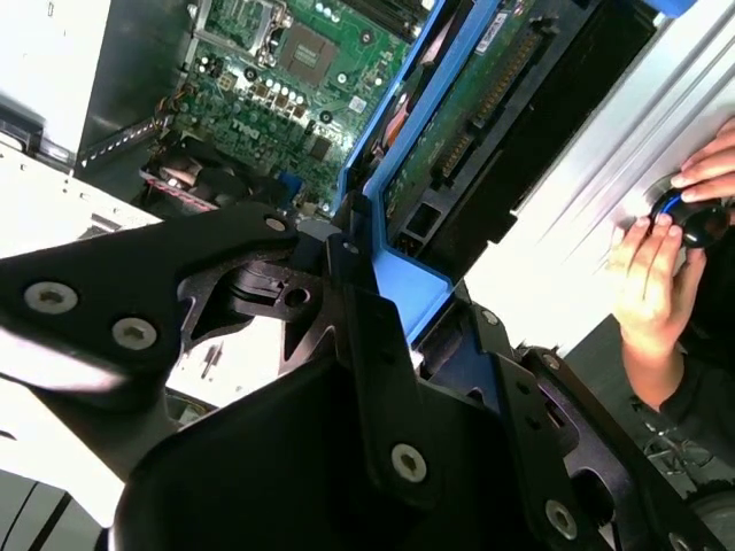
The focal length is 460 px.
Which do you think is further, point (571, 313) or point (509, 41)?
point (571, 313)

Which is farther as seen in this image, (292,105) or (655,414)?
(655,414)

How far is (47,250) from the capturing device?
7.2 cm

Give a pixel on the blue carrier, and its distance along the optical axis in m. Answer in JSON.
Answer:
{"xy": [401, 280], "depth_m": 0.131}

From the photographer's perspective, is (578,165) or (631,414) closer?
(578,165)

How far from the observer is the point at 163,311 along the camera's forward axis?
0.238 ft

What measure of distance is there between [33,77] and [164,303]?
0.285 m

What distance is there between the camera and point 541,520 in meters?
0.069

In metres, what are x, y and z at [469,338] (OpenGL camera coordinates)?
(0.027, -0.017, -0.121)

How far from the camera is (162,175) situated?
0.323 m

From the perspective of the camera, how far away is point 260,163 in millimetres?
435

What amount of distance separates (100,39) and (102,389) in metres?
0.273

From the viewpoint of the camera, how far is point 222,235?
0.096m

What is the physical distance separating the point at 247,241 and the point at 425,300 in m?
0.058

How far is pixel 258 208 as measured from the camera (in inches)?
4.40

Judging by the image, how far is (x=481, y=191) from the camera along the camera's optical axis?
0.127 meters

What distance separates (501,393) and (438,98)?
96 mm

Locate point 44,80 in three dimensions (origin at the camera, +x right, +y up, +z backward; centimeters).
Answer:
(-19.4, 11.6, -27.1)
